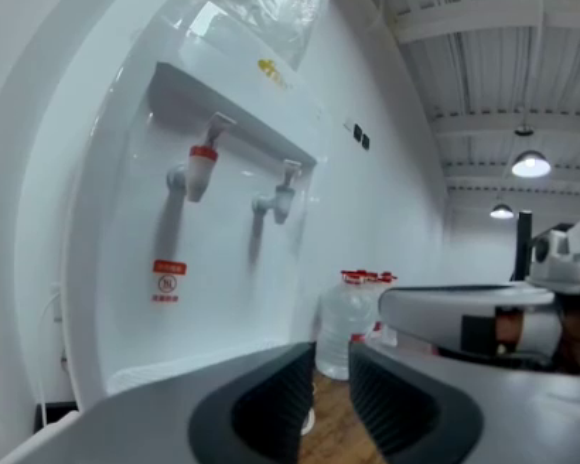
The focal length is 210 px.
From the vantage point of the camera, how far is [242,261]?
0.270 metres

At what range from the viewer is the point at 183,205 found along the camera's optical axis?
0.685ft

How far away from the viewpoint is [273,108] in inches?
9.47

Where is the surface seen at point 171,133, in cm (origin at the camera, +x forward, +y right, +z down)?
(19.0, -11.8, -9.7)

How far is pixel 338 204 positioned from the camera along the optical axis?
44.67 inches

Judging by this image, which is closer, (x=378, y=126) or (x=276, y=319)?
(x=276, y=319)

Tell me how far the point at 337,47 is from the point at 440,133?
273.1 centimetres

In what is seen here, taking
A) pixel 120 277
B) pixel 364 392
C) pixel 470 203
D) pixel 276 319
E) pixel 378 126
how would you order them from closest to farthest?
pixel 364 392, pixel 120 277, pixel 276 319, pixel 378 126, pixel 470 203

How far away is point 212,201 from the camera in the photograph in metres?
0.234

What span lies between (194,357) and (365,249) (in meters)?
1.325

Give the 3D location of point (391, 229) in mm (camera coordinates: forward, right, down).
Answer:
(1698, 866, -22)

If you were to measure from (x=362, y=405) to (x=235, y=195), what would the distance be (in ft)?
0.783

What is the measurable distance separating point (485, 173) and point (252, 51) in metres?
5.180

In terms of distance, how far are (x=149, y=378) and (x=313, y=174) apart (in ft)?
1.074

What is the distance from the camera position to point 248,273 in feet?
0.906

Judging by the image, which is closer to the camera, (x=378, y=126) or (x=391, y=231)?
(x=378, y=126)

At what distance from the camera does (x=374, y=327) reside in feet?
3.049

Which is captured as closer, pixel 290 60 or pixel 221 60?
pixel 221 60

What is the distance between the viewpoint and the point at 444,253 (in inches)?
153.03

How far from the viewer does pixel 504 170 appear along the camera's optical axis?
2992 mm

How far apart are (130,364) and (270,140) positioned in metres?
0.294

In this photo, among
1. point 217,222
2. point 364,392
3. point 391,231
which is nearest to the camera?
point 364,392

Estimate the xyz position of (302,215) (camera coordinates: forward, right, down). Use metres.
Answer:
(0.318, 0.018, -0.025)
